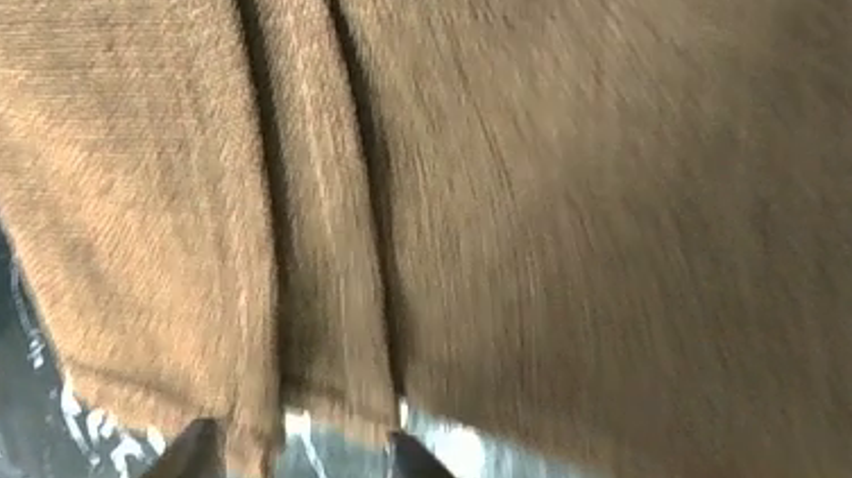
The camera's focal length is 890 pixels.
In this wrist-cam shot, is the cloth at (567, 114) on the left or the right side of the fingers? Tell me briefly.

It's right for the cloth.

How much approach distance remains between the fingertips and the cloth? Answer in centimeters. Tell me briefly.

Around 0.7 cm to go.

